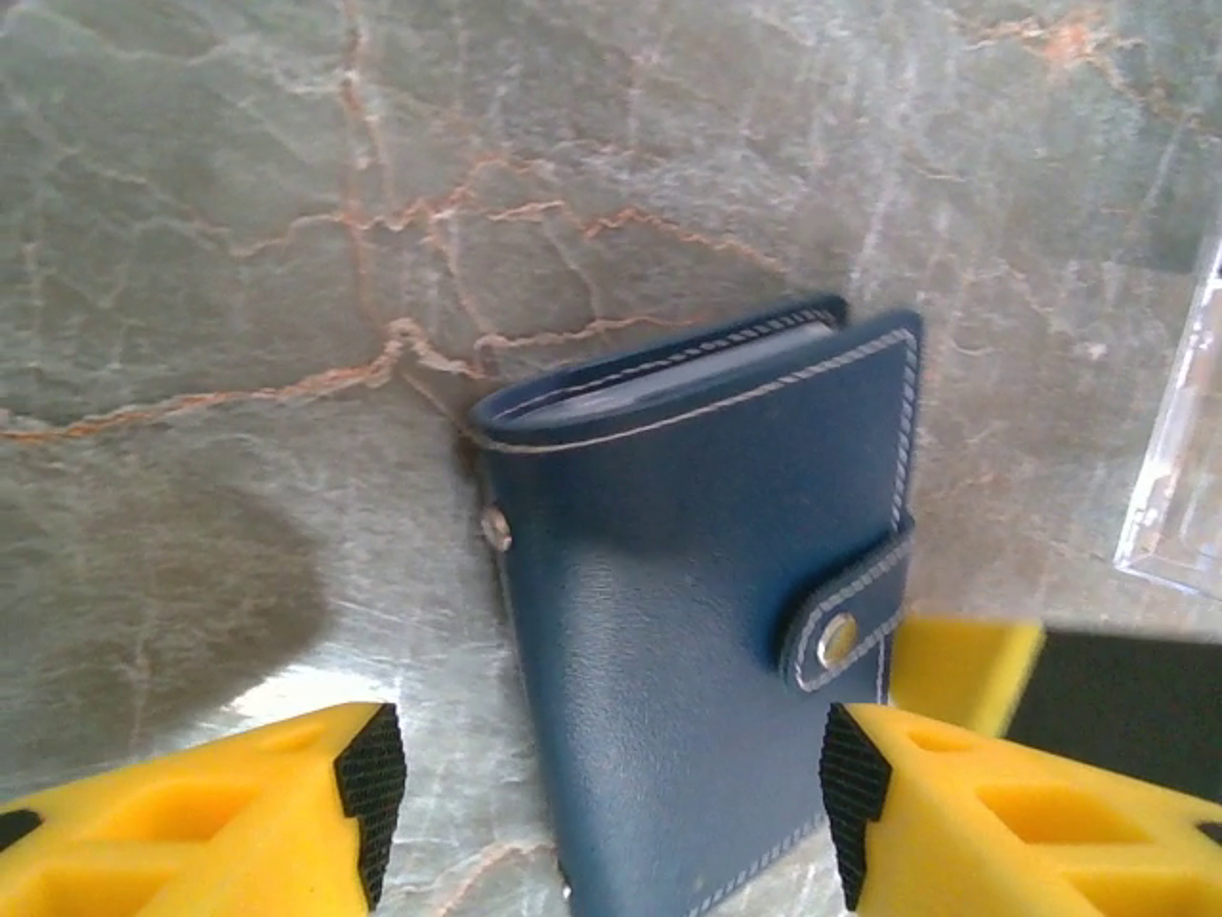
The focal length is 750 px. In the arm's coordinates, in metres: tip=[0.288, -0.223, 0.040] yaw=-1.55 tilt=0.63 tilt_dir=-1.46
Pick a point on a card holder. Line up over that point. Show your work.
Card holder: pixel (697, 524)
Where the gripper would land: (536, 664)
Offset right in the picture ≈ 0.024 m
Offset up in the picture ≈ 0.016 m
Picture right, in the arm's axes = (cos(yaw), sin(yaw)) = (cos(-1.55), sin(-1.55)) = (0.021, -1.000)
Picture up, in the arm's axes = (-sin(yaw), cos(yaw)) = (1.000, 0.021)
Move = offset right · picture right + offset up · picture up = 0.024 · (0.021, -1.000) + 0.016 · (1.000, 0.021) = (0.017, -0.024) m
Target = tip + move = (0.288, -0.223) + (0.017, -0.024) = (0.305, -0.247) m
Distance to move = √(0.017² + (-0.024)²) = 0.029 m
Already lined up (within 0.02 m)? 0.029 ≥ 0.02, so no
